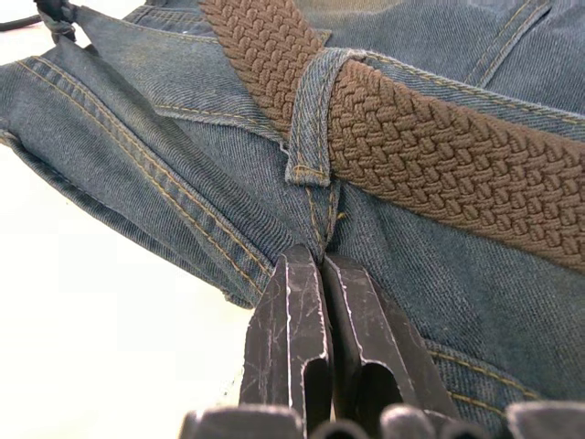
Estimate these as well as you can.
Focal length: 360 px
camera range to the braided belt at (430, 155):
3.7 inches
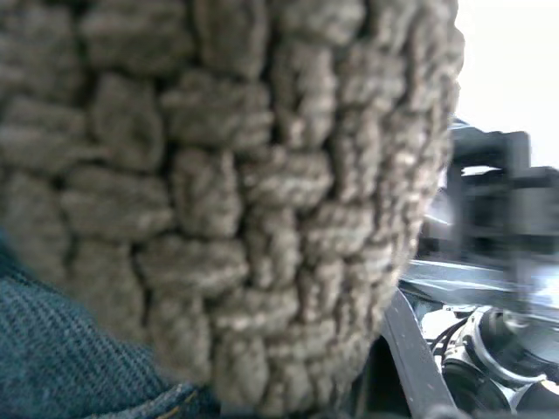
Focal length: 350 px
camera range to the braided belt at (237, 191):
2.1 inches
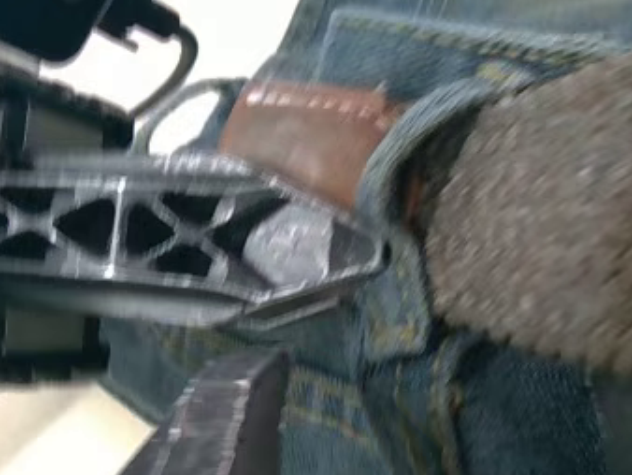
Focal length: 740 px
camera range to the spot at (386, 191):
4.0 inches
